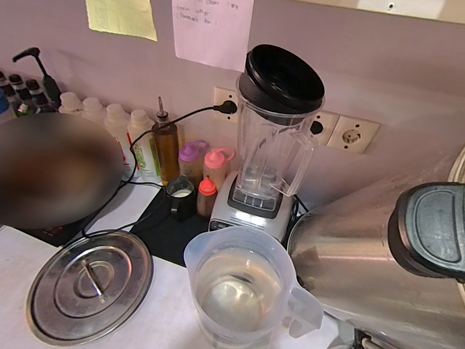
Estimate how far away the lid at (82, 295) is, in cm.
59.0
